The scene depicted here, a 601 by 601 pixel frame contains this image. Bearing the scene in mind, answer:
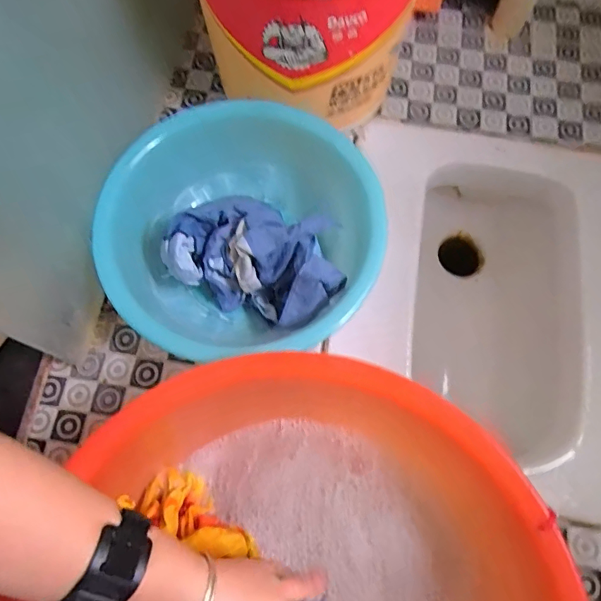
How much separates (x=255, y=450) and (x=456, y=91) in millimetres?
589

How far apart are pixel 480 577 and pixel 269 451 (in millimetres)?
240

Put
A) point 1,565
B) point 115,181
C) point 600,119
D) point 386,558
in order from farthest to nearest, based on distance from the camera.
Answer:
point 600,119
point 115,181
point 386,558
point 1,565

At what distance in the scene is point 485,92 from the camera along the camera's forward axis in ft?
2.33

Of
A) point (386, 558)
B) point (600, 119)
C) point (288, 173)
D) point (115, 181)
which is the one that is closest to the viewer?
point (386, 558)

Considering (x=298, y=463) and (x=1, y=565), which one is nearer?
(x=1, y=565)

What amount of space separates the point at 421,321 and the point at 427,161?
28.9 cm

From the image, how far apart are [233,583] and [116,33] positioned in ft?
2.08

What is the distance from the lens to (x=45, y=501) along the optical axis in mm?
294

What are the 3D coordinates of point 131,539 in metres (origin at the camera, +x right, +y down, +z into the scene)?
(-0.110, 0.155, 0.305)

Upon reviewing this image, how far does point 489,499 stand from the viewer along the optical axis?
18.58 inches

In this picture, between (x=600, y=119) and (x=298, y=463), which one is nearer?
(x=298, y=463)

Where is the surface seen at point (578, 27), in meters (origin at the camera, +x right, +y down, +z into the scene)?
(0.445, -0.436, 0.753)

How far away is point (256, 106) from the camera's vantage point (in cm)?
54.6

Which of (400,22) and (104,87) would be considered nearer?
(400,22)

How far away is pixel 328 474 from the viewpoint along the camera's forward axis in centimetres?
49.7

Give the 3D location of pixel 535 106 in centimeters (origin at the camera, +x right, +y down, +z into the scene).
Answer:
(35.1, -28.9, 70.3)

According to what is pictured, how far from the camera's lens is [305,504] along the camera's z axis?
48.8cm

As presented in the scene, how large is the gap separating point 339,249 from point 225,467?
0.902ft

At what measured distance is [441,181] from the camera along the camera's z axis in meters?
0.69

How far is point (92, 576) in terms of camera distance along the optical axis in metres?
0.29

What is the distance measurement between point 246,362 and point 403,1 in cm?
42.5

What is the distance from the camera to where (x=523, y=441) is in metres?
0.59
